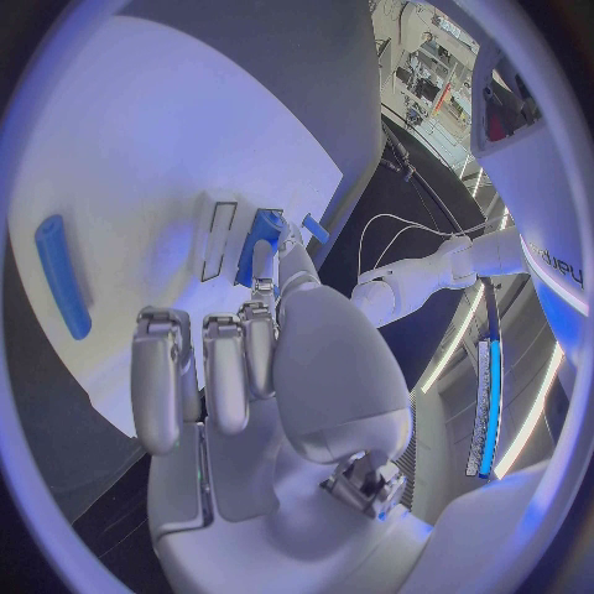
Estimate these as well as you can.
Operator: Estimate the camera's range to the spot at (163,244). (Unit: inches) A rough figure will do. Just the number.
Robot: 3
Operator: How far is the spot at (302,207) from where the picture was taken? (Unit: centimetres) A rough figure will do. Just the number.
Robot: 22
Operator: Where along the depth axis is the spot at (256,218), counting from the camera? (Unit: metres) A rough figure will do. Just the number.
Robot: 0.13
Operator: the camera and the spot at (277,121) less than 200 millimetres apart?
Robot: Yep.
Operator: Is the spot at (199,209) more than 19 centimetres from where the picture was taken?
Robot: Nope.
